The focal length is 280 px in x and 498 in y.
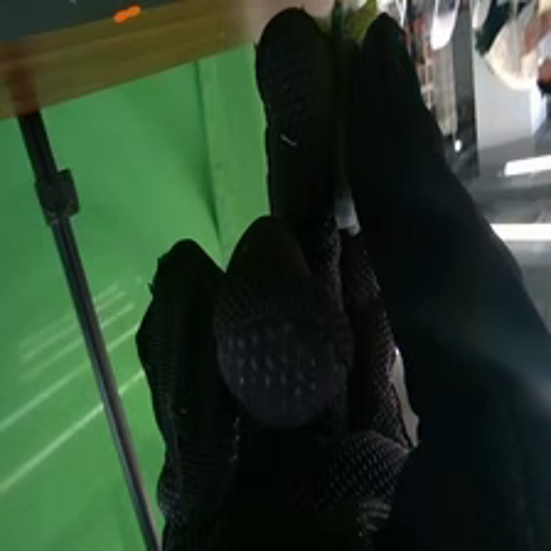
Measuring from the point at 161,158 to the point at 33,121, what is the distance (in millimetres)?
770

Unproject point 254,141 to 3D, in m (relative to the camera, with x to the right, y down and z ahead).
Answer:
(-0.102, -0.324, 1.212)

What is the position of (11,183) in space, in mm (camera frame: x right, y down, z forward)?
(-846, -161, 874)

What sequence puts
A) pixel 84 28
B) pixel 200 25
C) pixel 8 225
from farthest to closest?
pixel 8 225 > pixel 200 25 > pixel 84 28

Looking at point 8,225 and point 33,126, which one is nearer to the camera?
point 33,126

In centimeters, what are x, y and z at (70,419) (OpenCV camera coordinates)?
(-75.1, 29.7, 99.4)

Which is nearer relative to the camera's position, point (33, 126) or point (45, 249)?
point (33, 126)

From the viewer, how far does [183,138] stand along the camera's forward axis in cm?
107.2

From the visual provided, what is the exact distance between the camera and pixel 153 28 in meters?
0.279

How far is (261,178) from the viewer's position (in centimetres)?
123.5

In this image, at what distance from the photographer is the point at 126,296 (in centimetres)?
102.9

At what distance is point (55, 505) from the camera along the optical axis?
3.241ft

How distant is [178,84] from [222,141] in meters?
0.202

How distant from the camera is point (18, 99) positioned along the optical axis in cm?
27.4

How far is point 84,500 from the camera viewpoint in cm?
102.9

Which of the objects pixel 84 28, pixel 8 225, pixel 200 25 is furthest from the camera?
pixel 8 225

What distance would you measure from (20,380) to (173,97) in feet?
2.461

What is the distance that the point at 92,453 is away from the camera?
1.029 meters

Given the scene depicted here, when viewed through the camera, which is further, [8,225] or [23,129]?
[8,225]

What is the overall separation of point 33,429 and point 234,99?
990mm

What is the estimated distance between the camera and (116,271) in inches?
39.72

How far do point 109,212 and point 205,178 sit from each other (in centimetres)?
35.0

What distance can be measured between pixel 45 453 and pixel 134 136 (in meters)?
0.700
